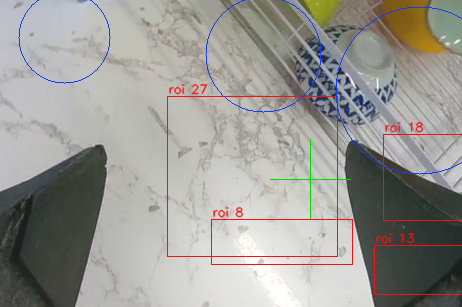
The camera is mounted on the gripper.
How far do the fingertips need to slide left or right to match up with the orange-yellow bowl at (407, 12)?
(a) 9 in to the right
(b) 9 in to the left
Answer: a
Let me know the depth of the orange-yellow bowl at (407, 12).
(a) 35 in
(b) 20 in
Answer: b
